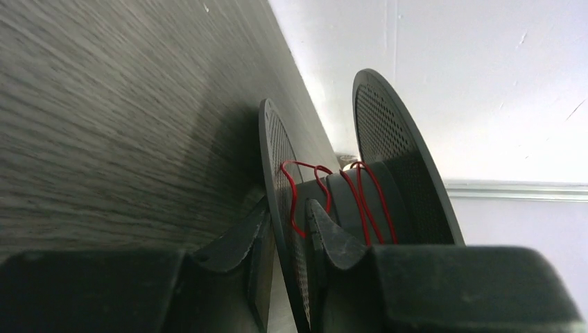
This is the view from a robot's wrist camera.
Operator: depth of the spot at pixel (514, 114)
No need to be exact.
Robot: 42 cm.
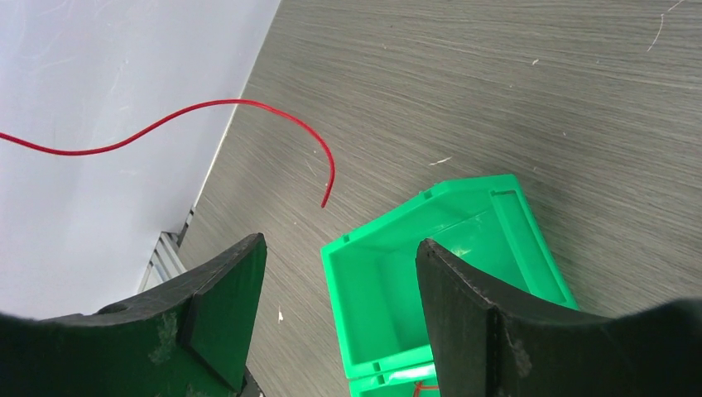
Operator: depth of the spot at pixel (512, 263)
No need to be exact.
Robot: 30 cm.
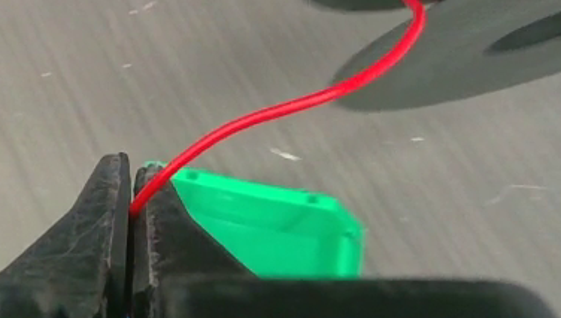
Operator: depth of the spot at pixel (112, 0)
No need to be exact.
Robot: 58 cm.
